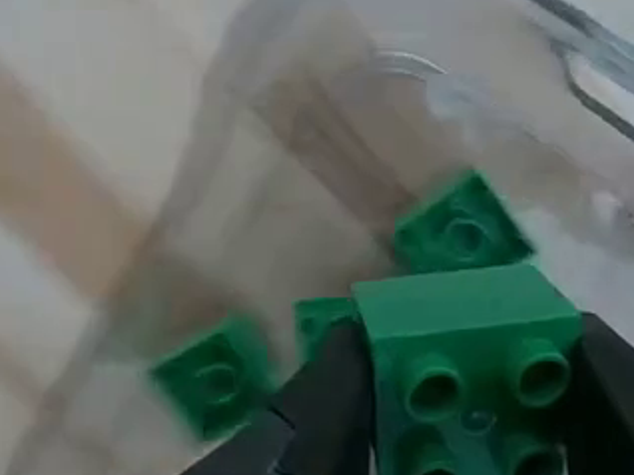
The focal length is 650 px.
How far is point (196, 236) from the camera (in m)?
0.23
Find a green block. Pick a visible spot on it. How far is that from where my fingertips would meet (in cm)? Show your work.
Where the fingertips would meet: pixel (432, 356), depth ≈ 10.9 cm
Green block: pixel (465, 382), depth ≈ 8.8 cm
Ahead = object depth − fingertip depth = 8.8 − 10.9 = -2.1 cm
Right of the fingertips ≈ 0.2 cm
Down from the fingertips ≈ 0.0 cm
Straight-line distance = √(ahead² + right² + down²) = √((-2.1)² + 0.2² + 0.0²) = 2.1 cm
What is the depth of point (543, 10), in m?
0.20
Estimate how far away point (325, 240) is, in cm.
22.5
